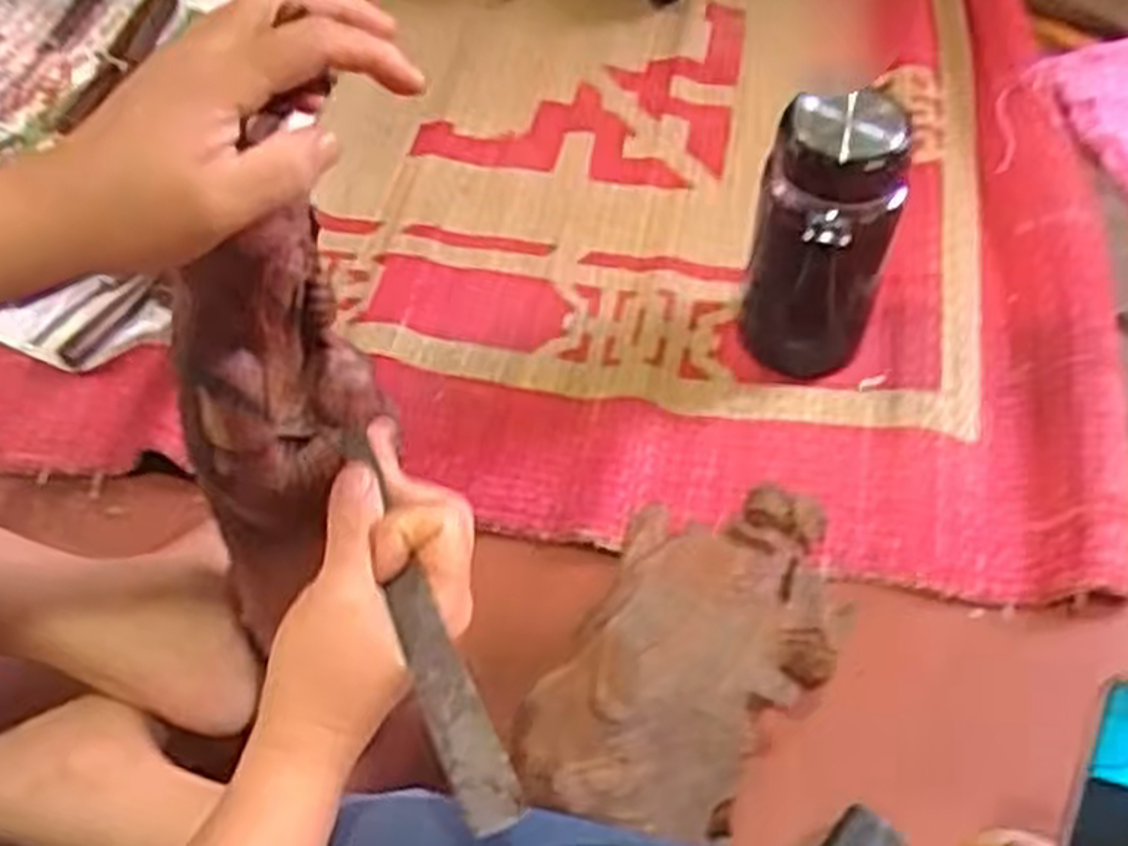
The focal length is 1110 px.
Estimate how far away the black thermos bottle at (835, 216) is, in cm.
80.8
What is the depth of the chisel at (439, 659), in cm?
42.5
